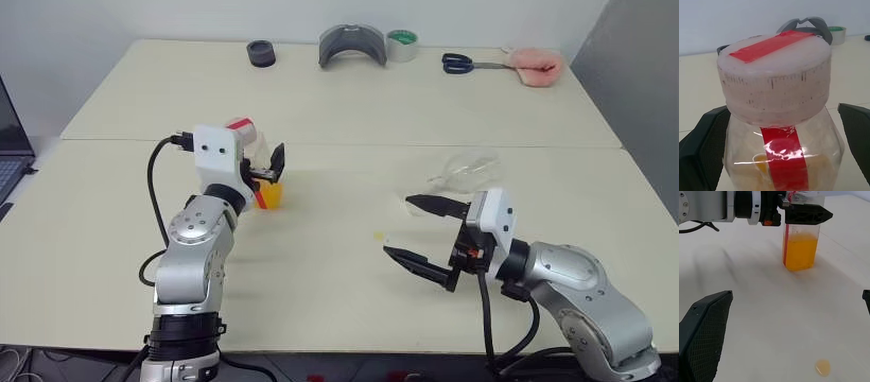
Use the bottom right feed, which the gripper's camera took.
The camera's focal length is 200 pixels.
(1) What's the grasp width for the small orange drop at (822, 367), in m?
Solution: Approx. 0.015 m
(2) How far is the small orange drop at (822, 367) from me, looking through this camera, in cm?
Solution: Approx. 20.1 cm
